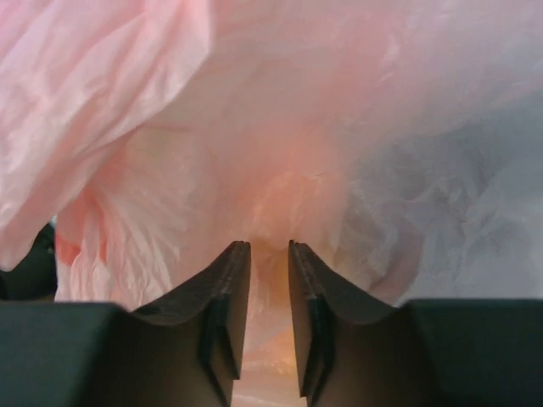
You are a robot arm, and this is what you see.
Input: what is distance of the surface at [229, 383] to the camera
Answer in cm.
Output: 8.8 cm
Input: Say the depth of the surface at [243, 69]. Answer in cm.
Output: 14.0 cm
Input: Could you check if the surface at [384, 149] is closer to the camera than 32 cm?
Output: yes
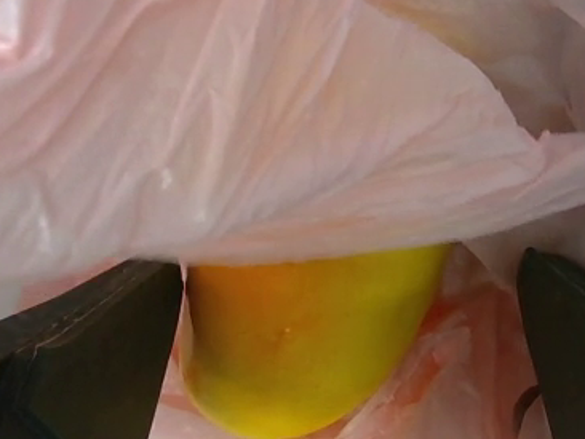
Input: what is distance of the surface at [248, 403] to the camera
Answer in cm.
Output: 14.4 cm
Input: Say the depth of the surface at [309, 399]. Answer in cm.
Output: 14.2 cm
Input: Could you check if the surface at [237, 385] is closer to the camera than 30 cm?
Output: yes
